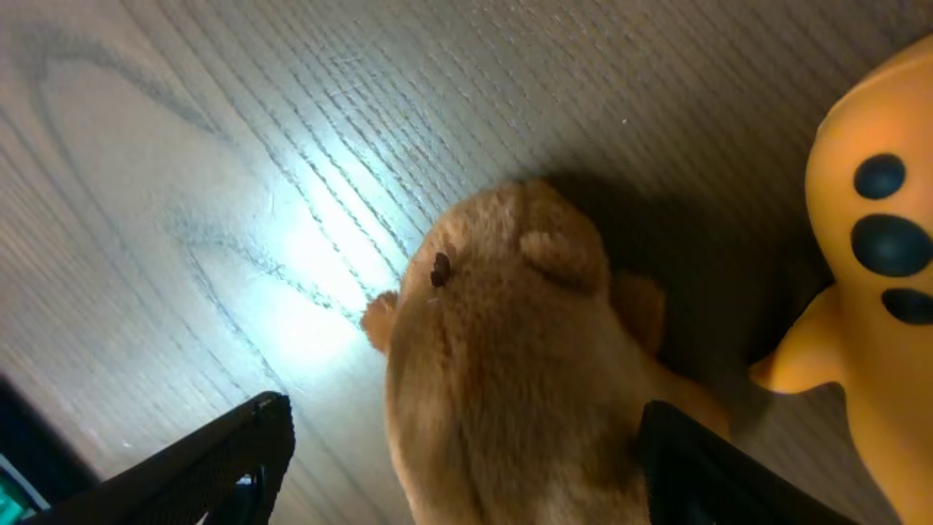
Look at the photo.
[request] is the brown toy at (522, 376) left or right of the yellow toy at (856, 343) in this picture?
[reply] left
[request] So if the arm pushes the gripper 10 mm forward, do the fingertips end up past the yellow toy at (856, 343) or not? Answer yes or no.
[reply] no
